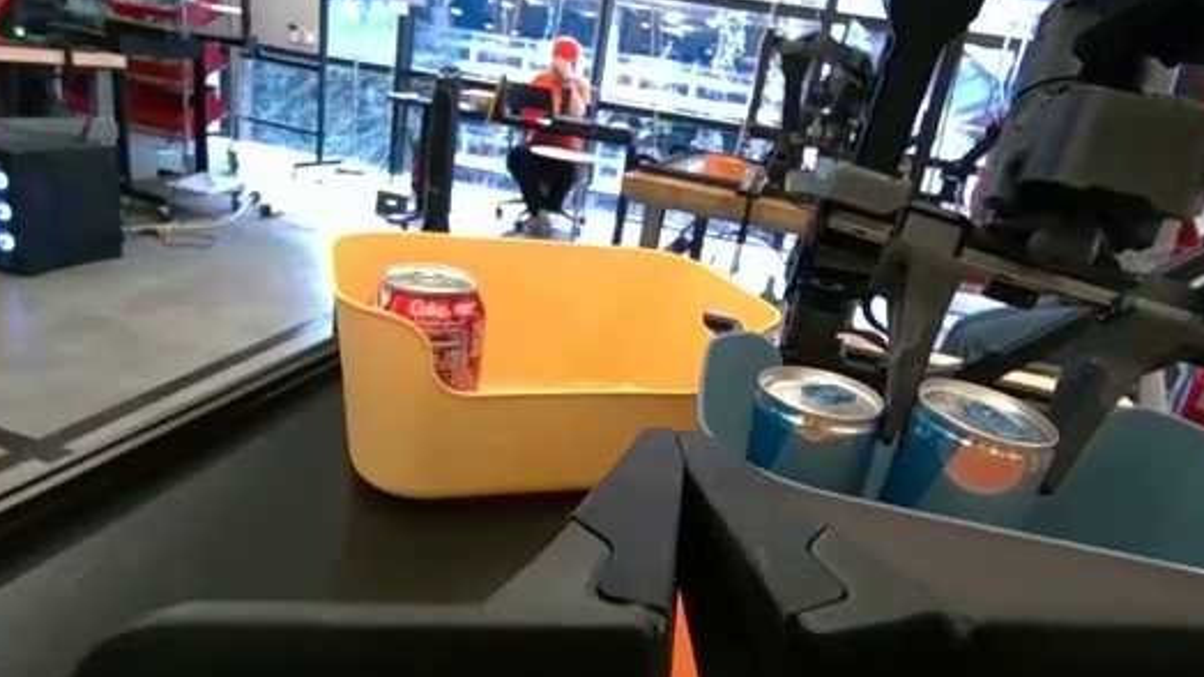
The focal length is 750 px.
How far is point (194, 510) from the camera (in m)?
0.40
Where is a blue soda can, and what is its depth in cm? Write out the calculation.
Position in the image: (816, 411)
Edge pixels: (753, 415), (872, 440)
Apparent span = sqrt((872 - 753)^2 + (440 - 415)^2) = 122 px
Physical span: about 4.8 cm
Distance = focal length * physical span / apparent span = 750 * 4.8 / 122 = 29.5 cm
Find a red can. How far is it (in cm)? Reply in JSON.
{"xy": [427, 293], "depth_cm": 40.5}
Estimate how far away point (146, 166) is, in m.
4.13
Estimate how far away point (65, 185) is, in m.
2.91
